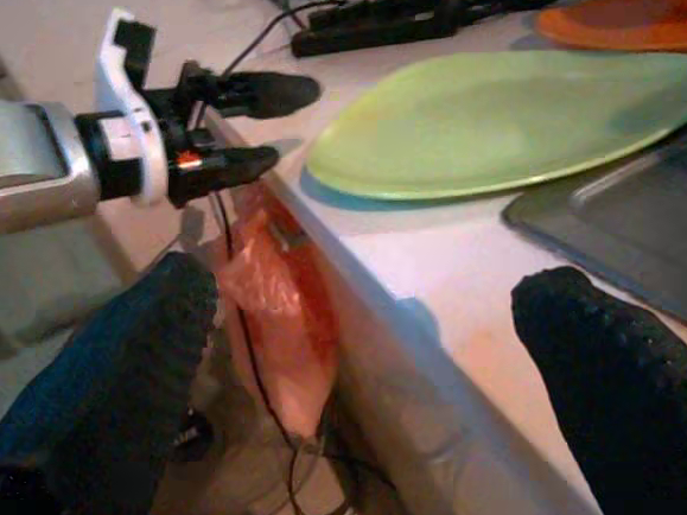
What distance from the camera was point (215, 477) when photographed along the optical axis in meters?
0.96

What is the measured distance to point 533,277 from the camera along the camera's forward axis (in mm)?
98

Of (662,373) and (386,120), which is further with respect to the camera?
(386,120)

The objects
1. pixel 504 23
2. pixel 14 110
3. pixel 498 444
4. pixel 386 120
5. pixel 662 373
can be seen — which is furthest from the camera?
pixel 504 23

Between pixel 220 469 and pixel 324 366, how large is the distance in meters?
0.55

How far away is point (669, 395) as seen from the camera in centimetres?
6.3

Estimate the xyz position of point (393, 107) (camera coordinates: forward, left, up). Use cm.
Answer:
(37.0, -3.8, 11.8)

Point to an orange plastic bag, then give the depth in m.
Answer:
(281, 312), 0.497 m

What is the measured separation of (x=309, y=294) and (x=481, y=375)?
34.4 centimetres

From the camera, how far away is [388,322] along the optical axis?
214 millimetres

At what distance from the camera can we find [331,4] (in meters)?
0.72

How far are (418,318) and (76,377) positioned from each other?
0.15 m

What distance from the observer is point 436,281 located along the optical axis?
8.50 inches

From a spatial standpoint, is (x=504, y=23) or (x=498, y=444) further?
(x=504, y=23)

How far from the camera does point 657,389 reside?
0.06 meters

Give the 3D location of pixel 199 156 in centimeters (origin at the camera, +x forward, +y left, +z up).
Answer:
(28.6, 8.8, 6.2)

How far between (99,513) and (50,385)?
0.058 feet

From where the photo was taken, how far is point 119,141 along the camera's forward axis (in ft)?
0.82
